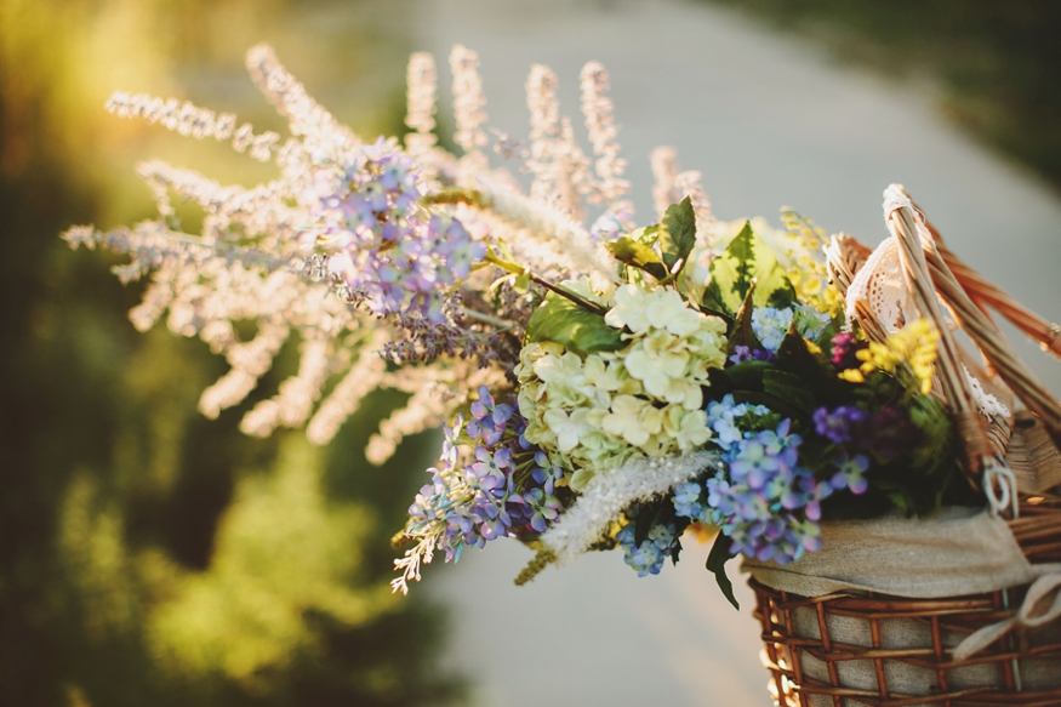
Q: What's the white hydrangea flower at pixel (625, 386)'s width in millimetres? Roughly is fine.
A: 135 millimeters
Q: What's the camera's distance to the green leaf at pixel (572, 326) in millimetres? Roughly is fine.
A: 461 millimeters
